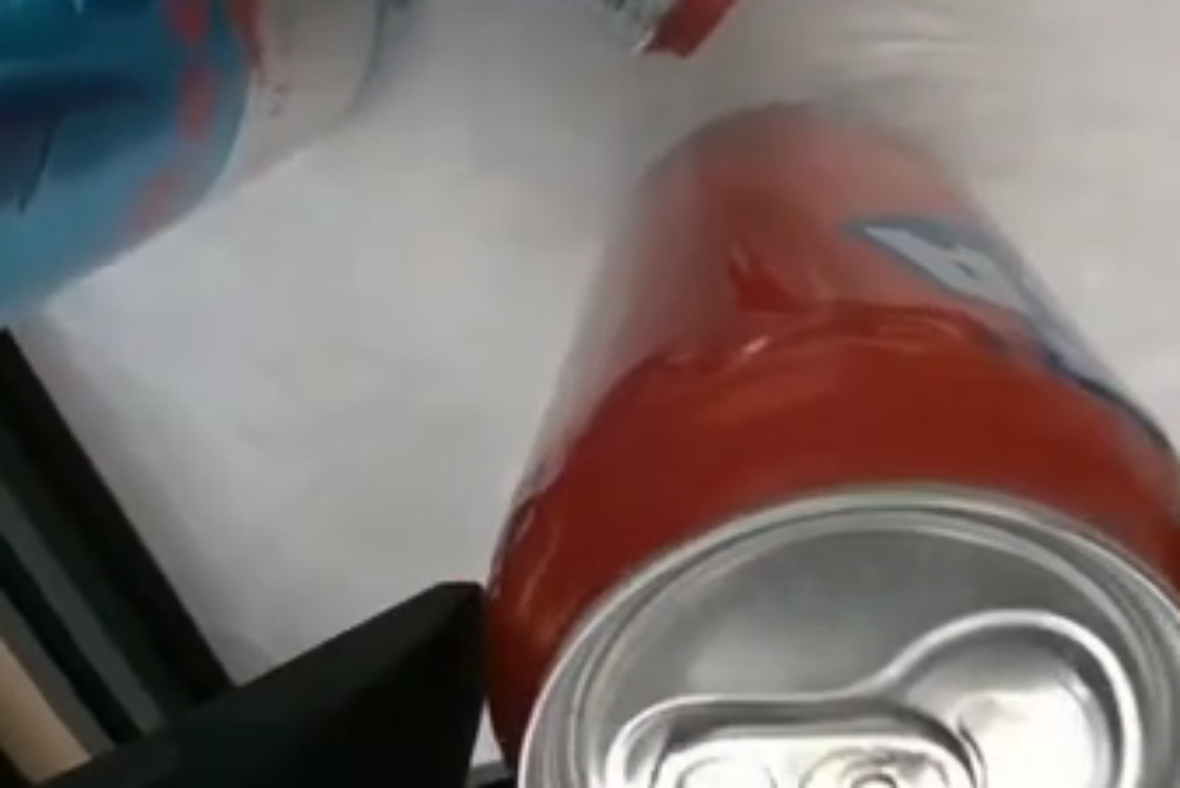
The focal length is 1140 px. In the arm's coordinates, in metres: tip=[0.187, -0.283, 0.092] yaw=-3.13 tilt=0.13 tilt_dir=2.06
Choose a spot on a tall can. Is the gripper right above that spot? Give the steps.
Tall can: pixel (863, 614)
Going straight down, the gripper lands at: (857, 630)
Gap right in the picture ~ -0.003 m
Gap up in the picture ~ 0.017 m
Picture right, in the arm's axes = (cos(yaw), sin(yaw)) = (cos(-3.13), sin(-3.13)) = (-1.000, -0.012)
Picture up, in the arm's axes = (-sin(yaw), cos(yaw)) = (0.012, -1.000)
Move = gap right * picture right + gap up * picture up = -0.003 * (-1.000, -0.012) + 0.017 * (0.012, -1.000) = (0.003, -0.017) m
Goal = tip + move = (0.187, -0.283) + (0.003, -0.017) = (0.190, -0.300) m
Distance to move = sqrt(0.003**2 + (-0.017)**2) = 0.017 m
Lined up (within 0.02 m)? 0.017 < 0.02, so yes
